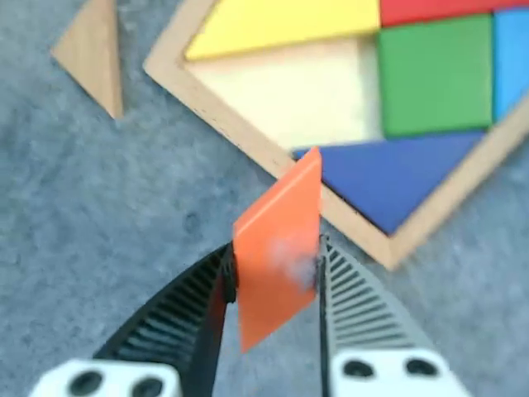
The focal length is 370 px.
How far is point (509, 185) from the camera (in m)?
0.14
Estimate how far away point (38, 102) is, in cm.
16.1
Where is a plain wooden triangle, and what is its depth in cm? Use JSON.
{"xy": [90, 55], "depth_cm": 14.6}
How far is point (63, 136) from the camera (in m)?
0.16
